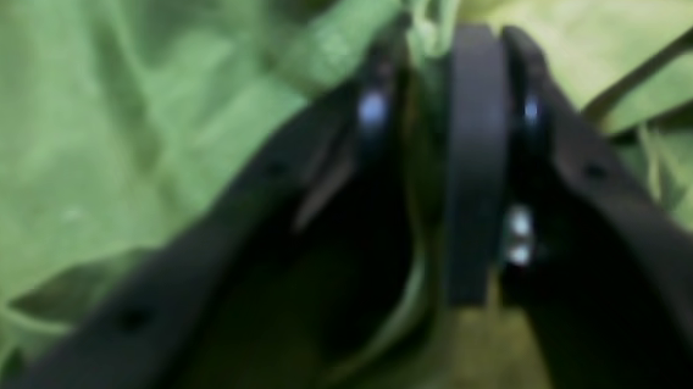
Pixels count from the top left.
Question: Roughly how far is pixel (676,264) from the T-shirt seen at (10,93) in the actual scene in inches? Tell me briefly.
Answer: Roughly 5.5 inches.

Question: How far does the camera sit from pixel (48,251) in inches? Tell me briefly.
Answer: Looks like 6.0 inches.

Question: Length of the straight line joining pixel (101,123) and pixel (62,98) in inches? Tell me briefly.
Answer: ~0.4 inches

Question: Is it more than 7.9 inches from the camera to the T-shirt seen at (10,93)? Return a boolean.
Answer: false

Question: Tell me the distance from the viewpoint to pixel (101,123). [inches] Tell me briefly.
Answer: 6.1 inches or so.

Question: Camera distance of pixel (99,149) in inches? Tell me briefly.
Answer: Looks like 6.0 inches.

Question: whats closer to the camera pixel (237,262) or pixel (62,98)
Answer in a sentence.
Answer: Pixel (237,262) is nearer.

